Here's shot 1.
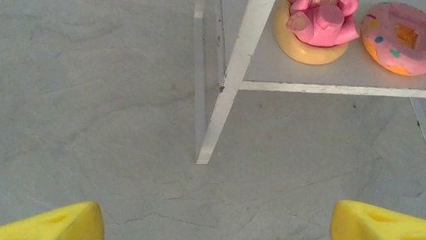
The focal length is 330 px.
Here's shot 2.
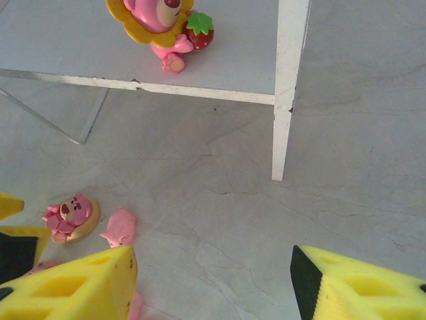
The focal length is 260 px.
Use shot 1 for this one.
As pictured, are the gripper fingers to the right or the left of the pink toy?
Left
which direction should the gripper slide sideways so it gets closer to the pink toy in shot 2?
Left
